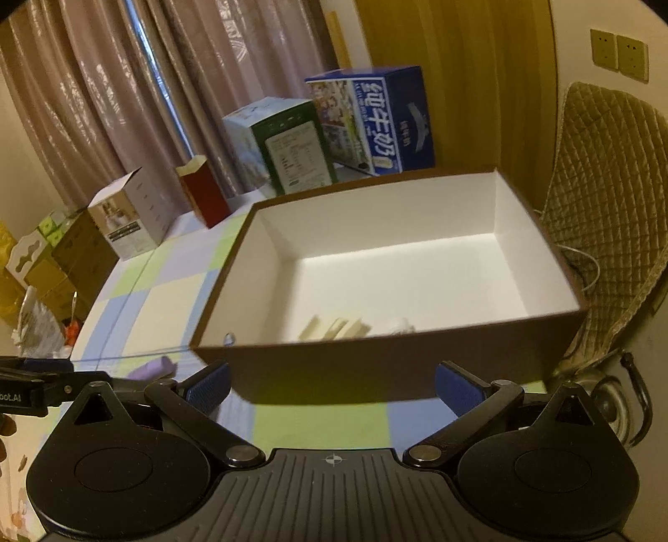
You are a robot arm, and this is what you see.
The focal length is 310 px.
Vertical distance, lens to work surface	0.307 m.
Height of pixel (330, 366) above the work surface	0.087 m.
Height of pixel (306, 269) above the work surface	0.000 m.
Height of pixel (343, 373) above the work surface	0.073 m.
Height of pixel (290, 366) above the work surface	0.090 m.
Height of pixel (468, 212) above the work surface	0.051 m.
